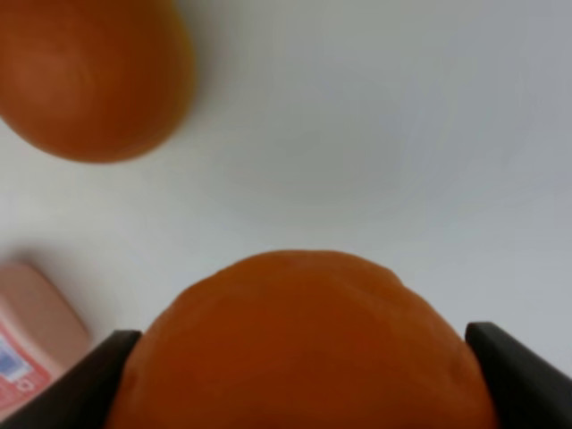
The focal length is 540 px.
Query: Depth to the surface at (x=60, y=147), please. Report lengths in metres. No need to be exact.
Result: 0.17 m.
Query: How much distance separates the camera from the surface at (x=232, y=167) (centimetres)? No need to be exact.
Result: 22 cm.
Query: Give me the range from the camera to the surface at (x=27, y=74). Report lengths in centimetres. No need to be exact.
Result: 16 cm.
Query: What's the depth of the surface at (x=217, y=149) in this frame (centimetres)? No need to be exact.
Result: 22 cm.
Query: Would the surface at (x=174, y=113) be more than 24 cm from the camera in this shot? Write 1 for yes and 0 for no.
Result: 0
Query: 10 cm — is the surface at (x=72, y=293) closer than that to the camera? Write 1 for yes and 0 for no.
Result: 0
